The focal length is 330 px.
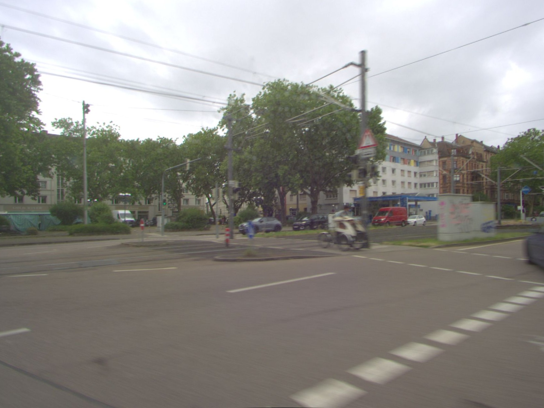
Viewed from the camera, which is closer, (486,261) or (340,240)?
(486,261)

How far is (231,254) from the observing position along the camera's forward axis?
1136cm

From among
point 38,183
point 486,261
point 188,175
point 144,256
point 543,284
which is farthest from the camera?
point 188,175

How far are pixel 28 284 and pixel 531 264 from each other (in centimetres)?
1274

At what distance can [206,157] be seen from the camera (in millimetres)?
65133

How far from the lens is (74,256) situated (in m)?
11.9

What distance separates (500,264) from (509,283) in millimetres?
2881

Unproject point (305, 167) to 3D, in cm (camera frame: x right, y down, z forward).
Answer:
(433, -454, 4310)

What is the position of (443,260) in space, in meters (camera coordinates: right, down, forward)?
(5.33, 1.68, 10.16)

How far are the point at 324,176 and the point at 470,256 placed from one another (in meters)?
40.8

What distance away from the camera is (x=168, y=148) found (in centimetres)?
6488

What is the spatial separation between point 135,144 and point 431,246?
57335mm

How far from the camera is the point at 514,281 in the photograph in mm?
7293

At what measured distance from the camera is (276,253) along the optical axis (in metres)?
11.4

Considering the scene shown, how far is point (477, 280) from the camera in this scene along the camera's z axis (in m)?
7.43

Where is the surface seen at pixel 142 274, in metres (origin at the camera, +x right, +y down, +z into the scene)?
(-3.12, 1.63, 8.15)

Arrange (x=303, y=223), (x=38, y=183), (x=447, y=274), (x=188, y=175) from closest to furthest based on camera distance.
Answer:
1. (x=447, y=274)
2. (x=303, y=223)
3. (x=38, y=183)
4. (x=188, y=175)

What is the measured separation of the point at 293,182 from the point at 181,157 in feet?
96.8

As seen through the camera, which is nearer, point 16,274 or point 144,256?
point 16,274

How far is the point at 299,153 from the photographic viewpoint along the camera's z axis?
45.5 meters

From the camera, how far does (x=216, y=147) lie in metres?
62.3

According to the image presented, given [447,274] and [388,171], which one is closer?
[447,274]

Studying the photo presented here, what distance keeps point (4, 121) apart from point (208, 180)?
123 ft
